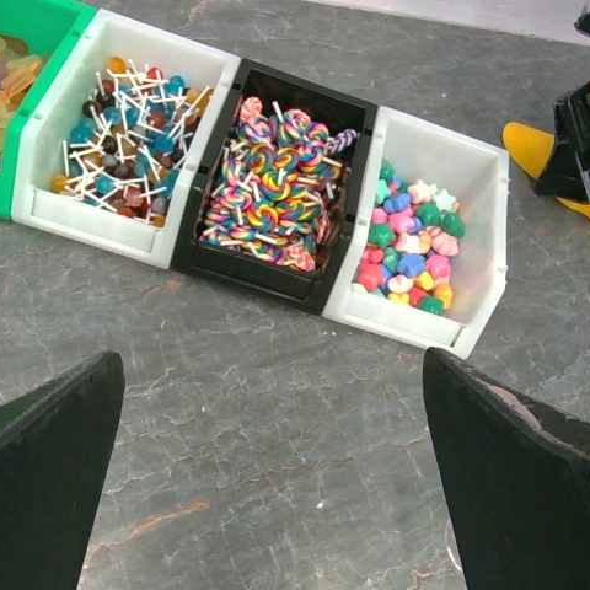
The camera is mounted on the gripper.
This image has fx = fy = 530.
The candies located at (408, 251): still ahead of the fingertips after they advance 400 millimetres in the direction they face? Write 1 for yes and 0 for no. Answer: 0
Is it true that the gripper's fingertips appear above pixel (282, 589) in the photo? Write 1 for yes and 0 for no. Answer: 1
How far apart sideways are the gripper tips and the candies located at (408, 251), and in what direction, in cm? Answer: 11.5 centimetres to the right
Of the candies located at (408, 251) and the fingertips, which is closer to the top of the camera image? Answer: the candies located at (408, 251)
